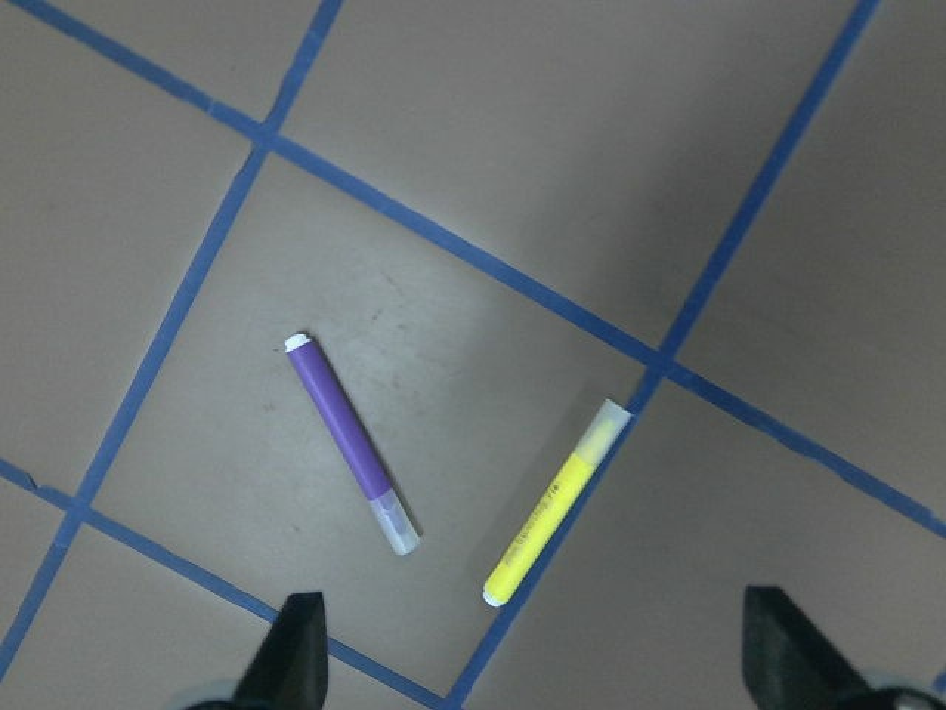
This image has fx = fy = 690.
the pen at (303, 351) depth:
36.5 cm
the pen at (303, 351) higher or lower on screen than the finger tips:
higher
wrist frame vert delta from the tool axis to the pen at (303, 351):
3.7 cm up
